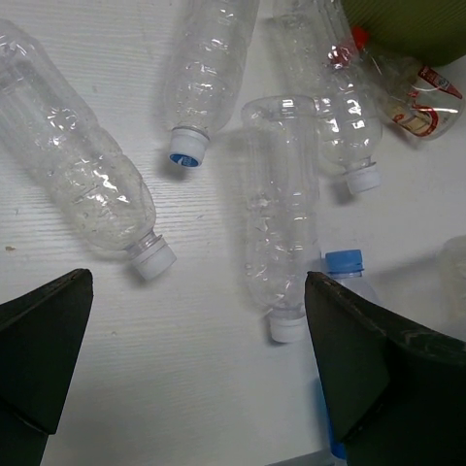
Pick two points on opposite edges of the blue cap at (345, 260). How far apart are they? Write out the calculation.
Physical span ≈ 3.2 cm
Edges: (327, 263), (362, 259)
Span in the image = √((362 − 327)² + (263 − 259)²) = 35 px
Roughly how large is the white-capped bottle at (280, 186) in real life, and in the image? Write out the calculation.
Physical span ≈ 20.7 cm
Edges: (278, 96), (284, 342)
Span in the image = √((284 − 278)² + (342 − 96)²) = 246 px
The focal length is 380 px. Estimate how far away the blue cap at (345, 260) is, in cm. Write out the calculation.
Distance = focal length × physical span / span in the image = 380 × 3.2 / 35 = 34.7 cm
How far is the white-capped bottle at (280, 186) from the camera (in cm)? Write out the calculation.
Distance = focal length × physical span / span in the image = 380 × 20.7 / 246 = 32.0 cm
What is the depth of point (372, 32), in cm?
40.0
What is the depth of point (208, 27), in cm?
31.4
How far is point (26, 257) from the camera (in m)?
0.297
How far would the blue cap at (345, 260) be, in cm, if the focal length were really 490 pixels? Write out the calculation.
Distance = focal length × physical span / span in the image = 490 × 3.2 / 35 = 44.8 cm
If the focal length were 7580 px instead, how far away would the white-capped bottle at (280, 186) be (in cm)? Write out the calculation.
Distance = focal length × physical span / span in the image = 7580 × 20.7 / 246 = 637.8 cm
